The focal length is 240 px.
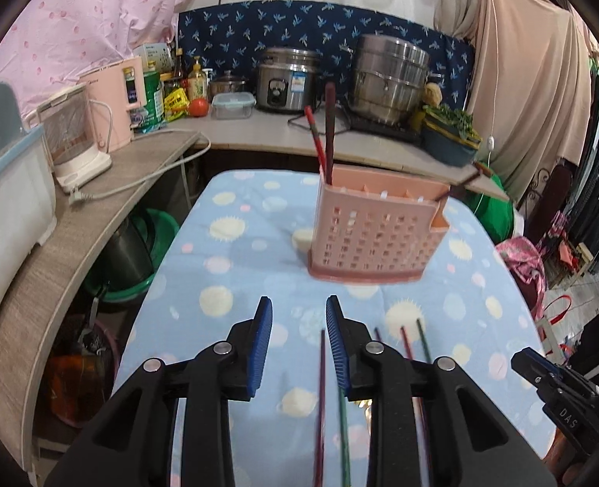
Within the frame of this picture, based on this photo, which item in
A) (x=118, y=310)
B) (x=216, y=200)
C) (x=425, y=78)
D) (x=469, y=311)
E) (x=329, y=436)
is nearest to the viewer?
(x=329, y=436)

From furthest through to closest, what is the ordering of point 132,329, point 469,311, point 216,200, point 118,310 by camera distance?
1. point 118,310
2. point 216,200
3. point 469,311
4. point 132,329

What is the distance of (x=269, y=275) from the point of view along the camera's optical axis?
13.19 inches

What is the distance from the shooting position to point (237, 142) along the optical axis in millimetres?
578

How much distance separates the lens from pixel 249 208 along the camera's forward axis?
17.46 inches

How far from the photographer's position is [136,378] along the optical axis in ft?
0.180

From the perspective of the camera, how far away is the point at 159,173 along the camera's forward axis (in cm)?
38.1

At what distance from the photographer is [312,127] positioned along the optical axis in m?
0.256

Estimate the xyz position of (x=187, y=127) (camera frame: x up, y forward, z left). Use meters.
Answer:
(0.379, 0.657, 0.368)

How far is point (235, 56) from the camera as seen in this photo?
0.851 m

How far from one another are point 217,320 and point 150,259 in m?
0.459

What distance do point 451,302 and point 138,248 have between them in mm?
689

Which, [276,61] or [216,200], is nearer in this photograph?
[216,200]

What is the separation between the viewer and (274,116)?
0.766 meters

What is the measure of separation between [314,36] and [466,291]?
3.607 feet

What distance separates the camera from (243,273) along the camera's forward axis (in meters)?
0.333

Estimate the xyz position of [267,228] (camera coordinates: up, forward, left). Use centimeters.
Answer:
(2.5, 40.5, 5.5)

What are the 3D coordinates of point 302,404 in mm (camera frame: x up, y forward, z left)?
(-171, 214, -3)

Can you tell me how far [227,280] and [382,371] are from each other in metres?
0.287

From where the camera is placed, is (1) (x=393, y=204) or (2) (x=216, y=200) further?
(2) (x=216, y=200)

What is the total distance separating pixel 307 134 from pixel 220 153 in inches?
10.68

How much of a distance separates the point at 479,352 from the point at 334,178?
331 millimetres

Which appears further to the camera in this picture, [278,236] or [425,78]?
[425,78]
